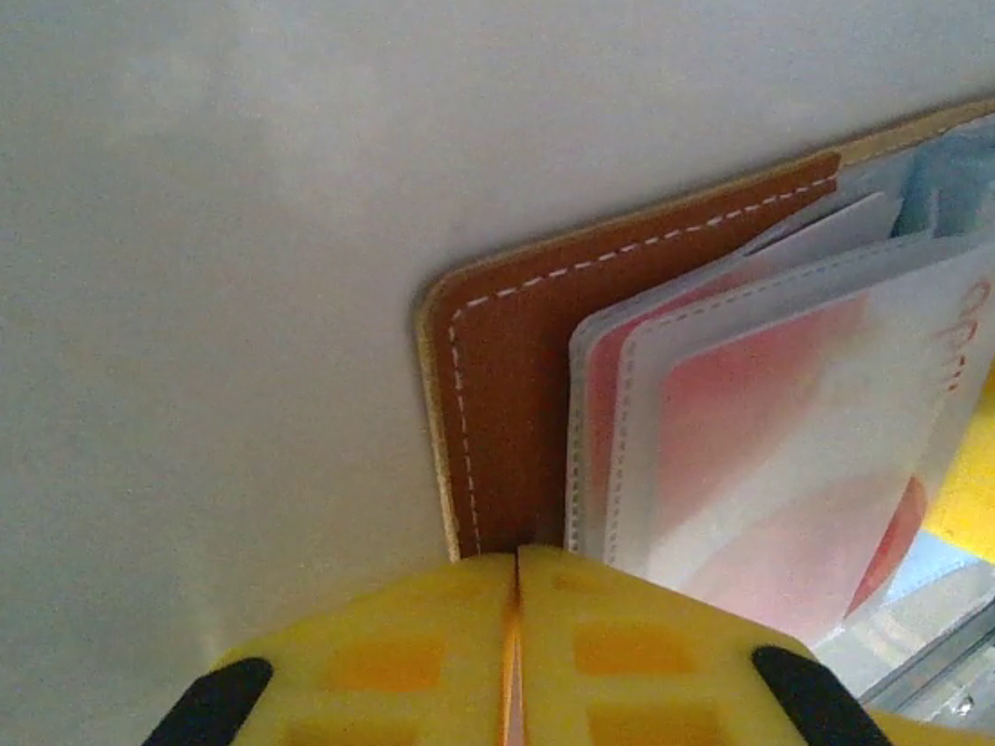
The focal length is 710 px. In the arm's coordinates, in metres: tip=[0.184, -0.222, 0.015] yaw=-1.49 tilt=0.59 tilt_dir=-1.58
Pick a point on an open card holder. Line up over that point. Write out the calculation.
Open card holder: pixel (504, 356)
Going straight down, the gripper lands at: (505, 572)
Offset right in the picture ≈ -0.002 m
Offset up in the picture ≈ 0.037 m
Picture right, in the arm's axes = (cos(yaw), sin(yaw)) = (cos(-1.49), sin(-1.49)) = (0.081, -0.997)
Picture up, in the arm's axes = (-sin(yaw), cos(yaw)) = (0.997, 0.081)
Move = offset right × picture right + offset up × picture up = -0.002 × (0.081, -0.997) + 0.037 × (0.997, 0.081) = (0.037, 0.005) m
Target = tip + move = (0.184, -0.222) + (0.037, 0.005) = (0.221, -0.217) m
Length of the move = √(0.037² + 0.005²) = 0.037 m
Lined up before moving (within 0.02 m)? 0.037 ≥ 0.02, so no
